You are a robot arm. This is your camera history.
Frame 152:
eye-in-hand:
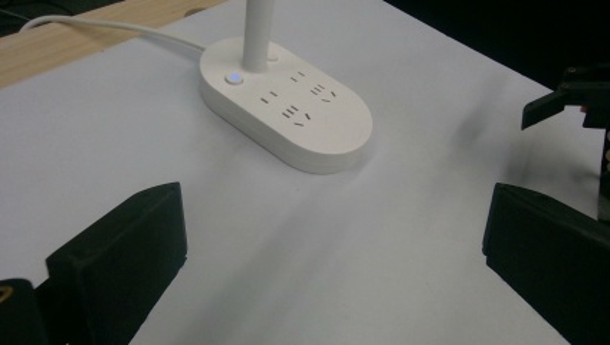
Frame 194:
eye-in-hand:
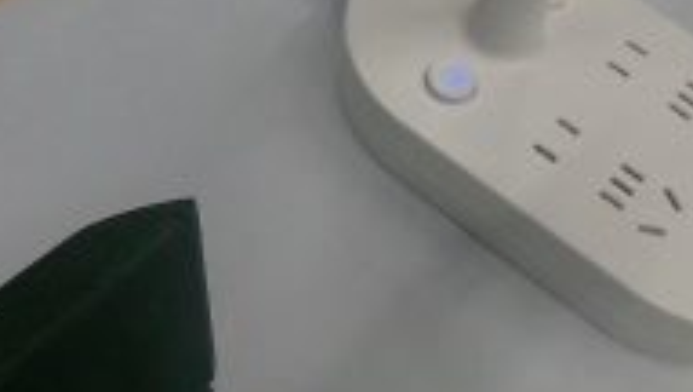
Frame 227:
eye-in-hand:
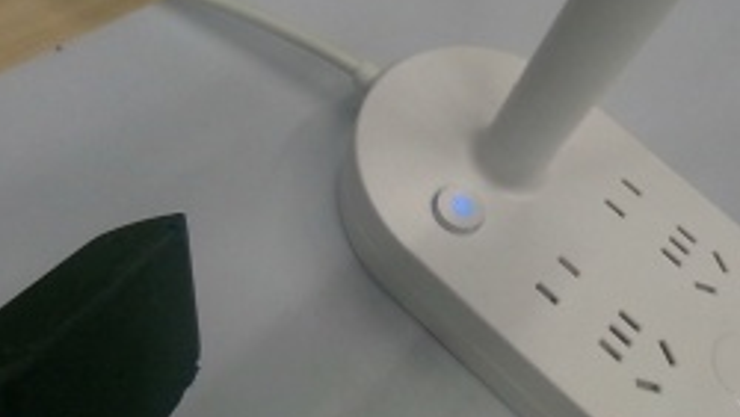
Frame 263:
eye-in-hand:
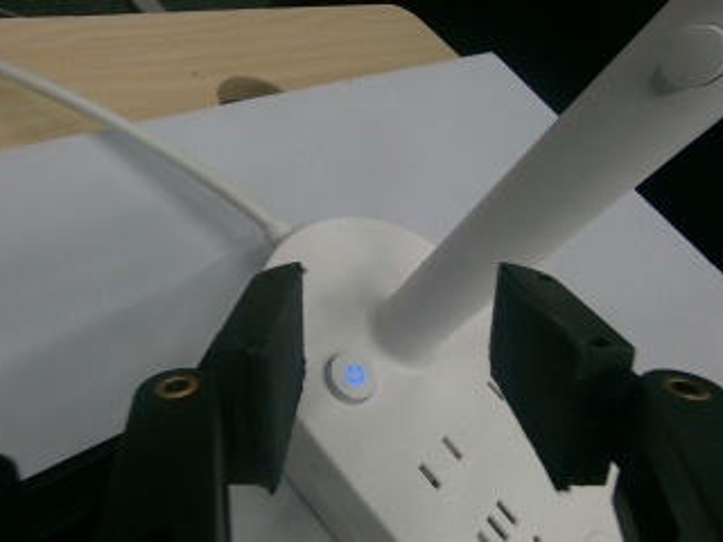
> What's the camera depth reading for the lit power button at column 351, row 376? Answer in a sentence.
The camera depth at the lit power button at column 351, row 376 is 145 millimeters.
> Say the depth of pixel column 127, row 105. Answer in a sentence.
From the lens, pixel column 127, row 105 is about 240 millimeters away.
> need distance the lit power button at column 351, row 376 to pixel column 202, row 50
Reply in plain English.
Straight-line distance, the lit power button at column 351, row 376 to pixel column 202, row 50: 236 millimeters.
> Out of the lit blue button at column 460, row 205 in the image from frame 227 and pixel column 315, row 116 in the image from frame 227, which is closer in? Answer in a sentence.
Of the lit blue button at column 460, row 205 in the image from frame 227 and pixel column 315, row 116 in the image from frame 227, the shallower in depth is the lit blue button at column 460, row 205 in the image from frame 227.
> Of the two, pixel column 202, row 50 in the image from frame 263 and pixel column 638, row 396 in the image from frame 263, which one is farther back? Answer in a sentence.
Of pixel column 202, row 50 in the image from frame 263 and pixel column 638, row 396 in the image from frame 263, the one farther from the camera is pixel column 202, row 50 in the image from frame 263.
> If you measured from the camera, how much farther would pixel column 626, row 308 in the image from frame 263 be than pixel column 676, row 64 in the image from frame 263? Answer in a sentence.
The extra depth of pixel column 626, row 308 in the image from frame 263 over pixel column 676, row 64 in the image from frame 263 is 214 millimeters.
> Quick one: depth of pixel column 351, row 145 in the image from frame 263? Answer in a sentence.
Pixel column 351, row 145 in the image from frame 263 is at a depth of 265 millimeters.
